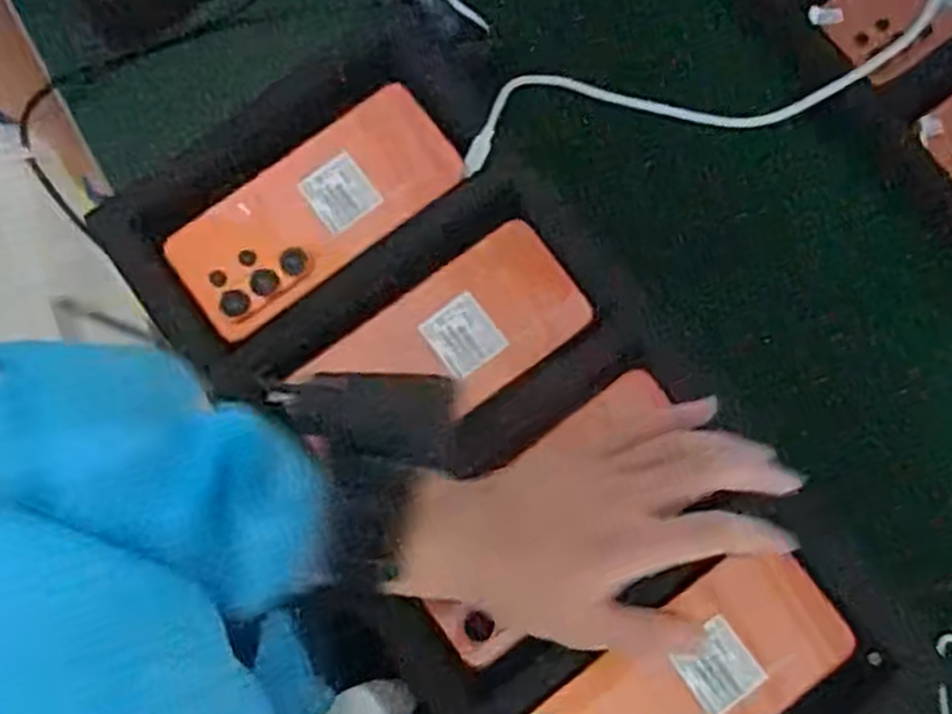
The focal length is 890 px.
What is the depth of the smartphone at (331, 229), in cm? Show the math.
Edges: (192, 297), (434, 120)
Real size across the line of sight: about 17.3 cm
Size in the image = sqrt((434 - 192)^2 + (297 - 120)^2) = 300 px
Distance = focal length * real size / size in the image = 890 * 17.3 / 300 = 51.3 cm
